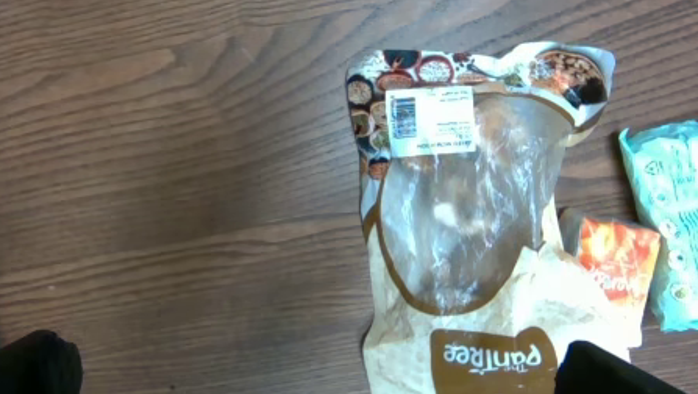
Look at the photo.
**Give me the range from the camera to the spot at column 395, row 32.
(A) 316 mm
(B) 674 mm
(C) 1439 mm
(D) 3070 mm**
(A) 316 mm

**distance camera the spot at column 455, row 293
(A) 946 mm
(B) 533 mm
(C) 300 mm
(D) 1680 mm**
(C) 300 mm

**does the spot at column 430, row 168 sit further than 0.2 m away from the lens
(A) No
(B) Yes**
(B) Yes

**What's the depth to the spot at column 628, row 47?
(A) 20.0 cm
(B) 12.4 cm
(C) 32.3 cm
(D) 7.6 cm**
(C) 32.3 cm

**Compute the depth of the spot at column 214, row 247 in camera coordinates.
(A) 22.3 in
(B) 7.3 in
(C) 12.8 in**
(C) 12.8 in

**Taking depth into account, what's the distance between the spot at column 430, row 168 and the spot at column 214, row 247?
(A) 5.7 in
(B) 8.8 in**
(A) 5.7 in

